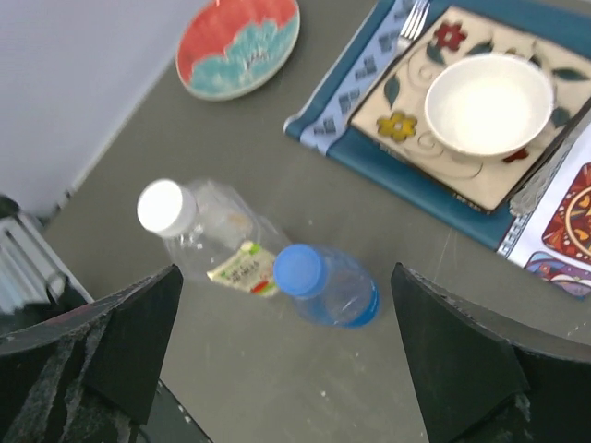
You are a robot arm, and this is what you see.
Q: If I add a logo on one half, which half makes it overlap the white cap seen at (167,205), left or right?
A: Left
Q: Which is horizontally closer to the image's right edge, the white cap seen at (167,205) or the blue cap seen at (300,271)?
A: The blue cap
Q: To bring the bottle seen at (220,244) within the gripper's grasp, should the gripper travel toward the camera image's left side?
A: Yes
